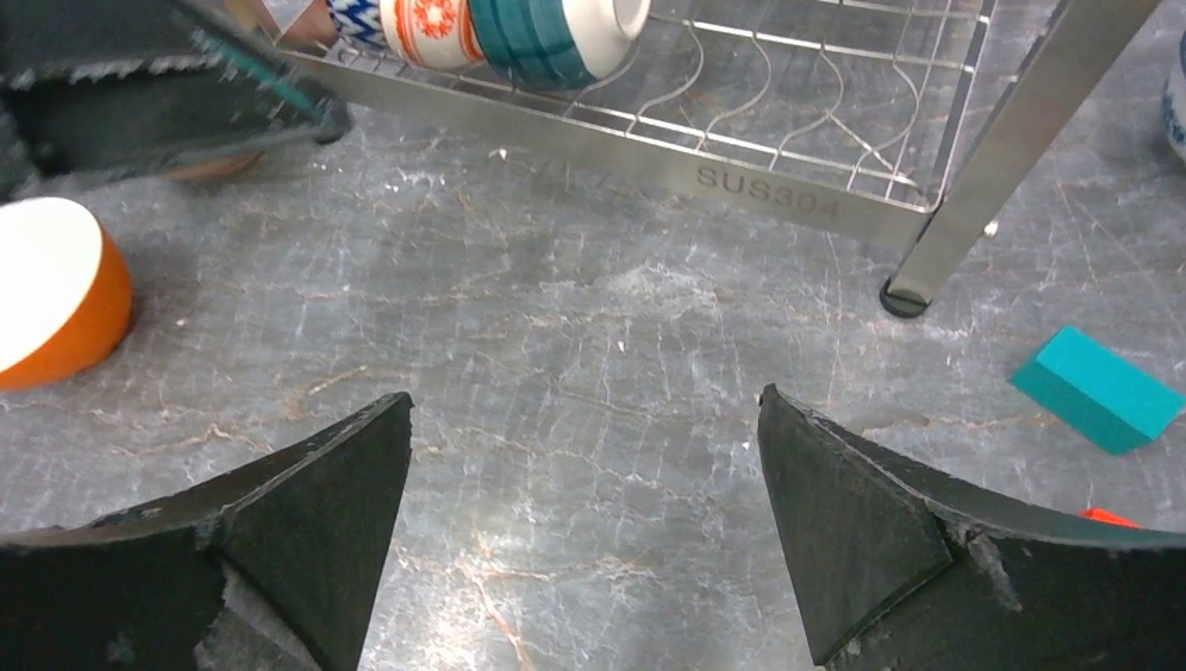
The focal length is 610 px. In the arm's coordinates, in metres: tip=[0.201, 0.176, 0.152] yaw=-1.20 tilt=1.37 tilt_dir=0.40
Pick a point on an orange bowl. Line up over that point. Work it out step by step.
Orange bowl: at (63, 269)
Going straight down, the gripper lands at: (633, 518)
Offset right in the picture: about -0.316 m
Offset up in the picture: about 0.139 m
Picture right, in the arm's axes = (cos(yaw), sin(yaw)) = (cos(-1.20), sin(-1.20)) = (0.362, -0.932)
Picture up, in the arm's axes = (-sin(yaw), cos(yaw)) = (0.932, 0.362)
Move = offset right * picture right + offset up * picture up = -0.316 * (0.362, -0.932) + 0.139 * (0.932, 0.362) = (0.015, 0.345) m
Goal = tip + move = (0.201, 0.176) + (0.015, 0.345) = (0.216, 0.521) m
Distance to move = sqrt(0.015^2 + 0.345^2) = 0.345 m
Lined up to begin with (within 0.02 m)? 0.345 >= 0.02, so no
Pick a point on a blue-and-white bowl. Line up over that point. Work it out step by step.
Blue-and-white bowl: at (554, 42)
Going straight down, the gripper lands at: (633, 518)
Offset right in the picture: about -0.022 m
Offset up in the picture: about 0.204 m
Picture right, in the arm's axes = (cos(yaw), sin(yaw)) = (cos(-1.20), sin(-1.20)) = (0.362, -0.932)
Picture up, in the arm's axes = (-sin(yaw), cos(yaw)) = (0.932, 0.362)
Move = offset right * picture right + offset up * picture up = -0.022 * (0.362, -0.932) + 0.204 * (0.932, 0.362) = (0.182, 0.094) m
Goal = tip + move = (0.201, 0.176) + (0.182, 0.094) = (0.383, 0.270) m
Distance to move = sqrt(0.182^2 + 0.094^2) = 0.205 m
Lined up to begin with (within 0.02 m)? 0.205 >= 0.02, so no
